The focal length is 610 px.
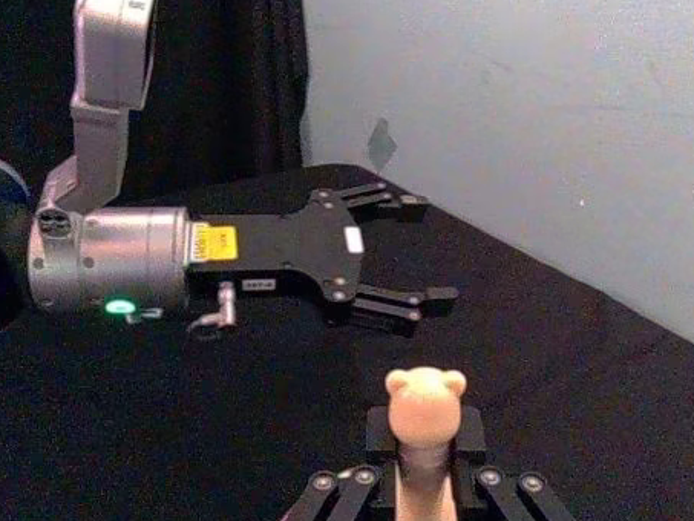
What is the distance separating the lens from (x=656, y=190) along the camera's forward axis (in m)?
0.47

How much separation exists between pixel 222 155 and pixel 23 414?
2.073 ft

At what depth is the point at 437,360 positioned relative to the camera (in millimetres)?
462

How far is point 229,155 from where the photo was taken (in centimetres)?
98.9

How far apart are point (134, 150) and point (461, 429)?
2.846 feet

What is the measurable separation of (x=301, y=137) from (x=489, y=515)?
904 mm

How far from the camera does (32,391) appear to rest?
436 mm

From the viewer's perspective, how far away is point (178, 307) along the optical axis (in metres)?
0.34

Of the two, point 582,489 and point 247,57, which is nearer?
point 582,489

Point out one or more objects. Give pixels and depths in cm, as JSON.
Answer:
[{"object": "yellow sticker", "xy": [218, 238], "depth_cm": 34.2}]

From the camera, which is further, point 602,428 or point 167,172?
point 167,172

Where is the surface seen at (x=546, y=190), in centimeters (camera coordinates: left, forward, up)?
(-19.4, 57.3, 6.8)

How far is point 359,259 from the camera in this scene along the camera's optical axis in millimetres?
335

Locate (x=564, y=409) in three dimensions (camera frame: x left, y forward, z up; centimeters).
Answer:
(-15.0, 40.8, -10.3)

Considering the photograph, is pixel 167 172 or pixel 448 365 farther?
pixel 167 172

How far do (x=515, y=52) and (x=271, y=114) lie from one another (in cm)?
47.1

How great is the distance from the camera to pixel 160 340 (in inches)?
19.27

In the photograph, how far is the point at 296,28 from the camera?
0.89m
